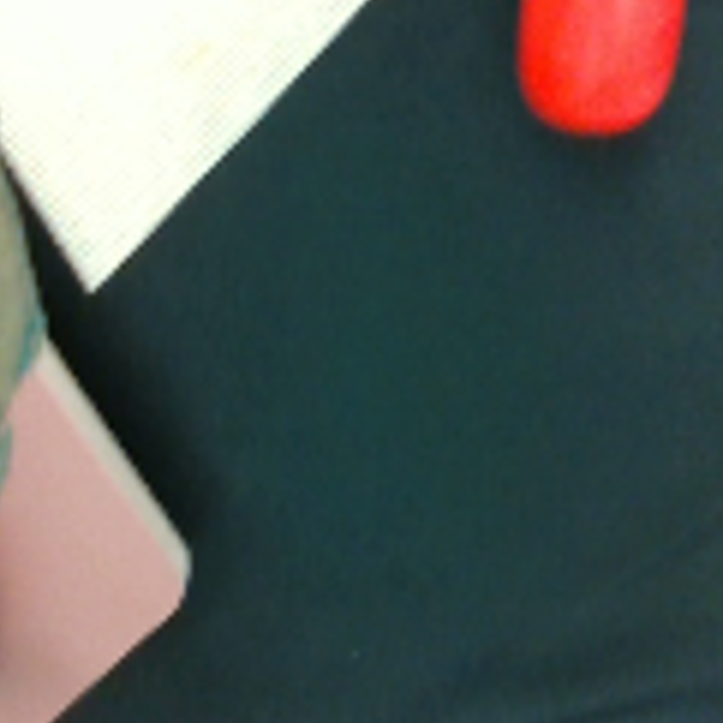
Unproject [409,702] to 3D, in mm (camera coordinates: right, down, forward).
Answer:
(22, 118, 335)

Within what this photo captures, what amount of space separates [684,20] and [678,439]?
0.12 meters

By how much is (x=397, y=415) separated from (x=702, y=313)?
120 millimetres

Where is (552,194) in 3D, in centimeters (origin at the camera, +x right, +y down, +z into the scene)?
(7.0, -4.6, 26.9)

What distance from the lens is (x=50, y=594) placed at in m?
0.31

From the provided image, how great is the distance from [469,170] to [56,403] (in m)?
0.17

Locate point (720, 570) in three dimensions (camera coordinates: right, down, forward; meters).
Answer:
(0.152, 0.067, 0.311)

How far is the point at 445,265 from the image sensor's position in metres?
0.28

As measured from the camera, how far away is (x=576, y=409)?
292 mm

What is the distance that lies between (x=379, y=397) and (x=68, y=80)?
0.14 metres

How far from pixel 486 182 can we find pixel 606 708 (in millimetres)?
192

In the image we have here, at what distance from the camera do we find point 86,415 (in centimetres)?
28.4

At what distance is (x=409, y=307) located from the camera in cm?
28.1

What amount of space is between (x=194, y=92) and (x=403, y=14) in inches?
3.00

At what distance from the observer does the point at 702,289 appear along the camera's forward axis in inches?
10.91

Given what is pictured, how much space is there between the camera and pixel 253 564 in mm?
316

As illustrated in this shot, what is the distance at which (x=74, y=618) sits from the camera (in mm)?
309

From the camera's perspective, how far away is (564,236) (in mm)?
273
